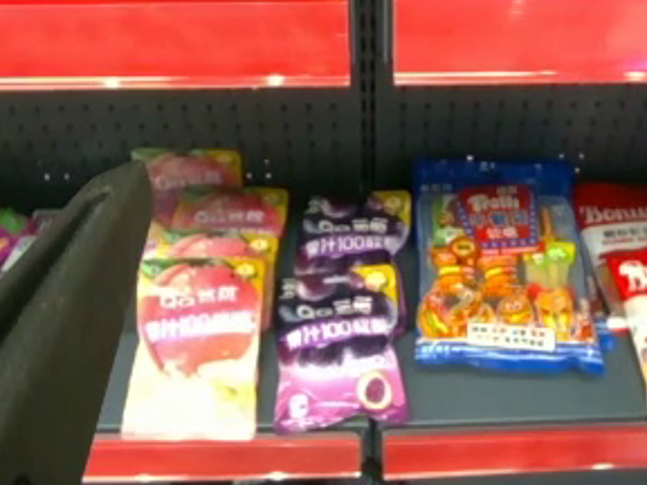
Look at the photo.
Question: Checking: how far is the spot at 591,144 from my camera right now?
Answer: Seen from the camera, the spot at 591,144 lies at a depth of 0.748 m.

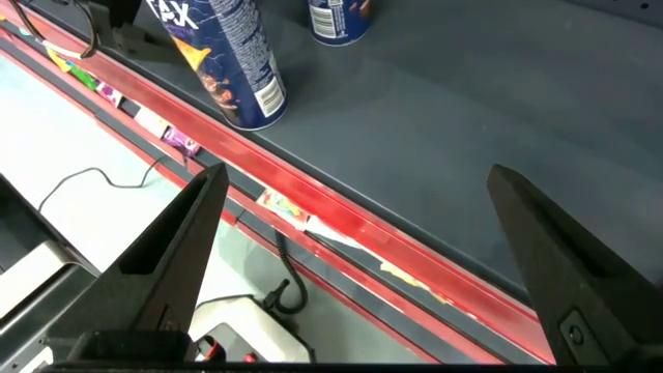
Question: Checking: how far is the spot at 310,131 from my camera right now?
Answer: Seen from the camera, the spot at 310,131 lies at a depth of 0.311 m.

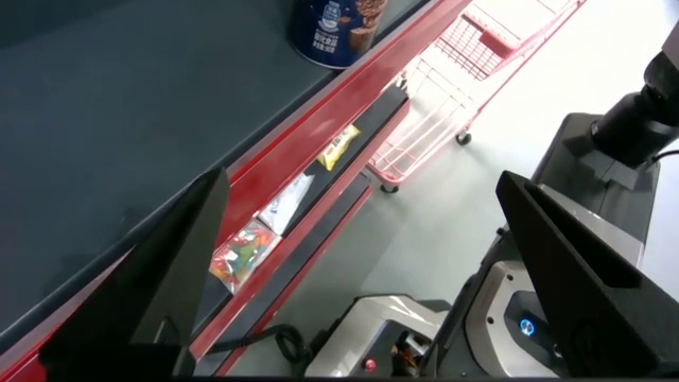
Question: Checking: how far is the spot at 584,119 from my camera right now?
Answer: Seen from the camera, the spot at 584,119 lies at a depth of 0.550 m.

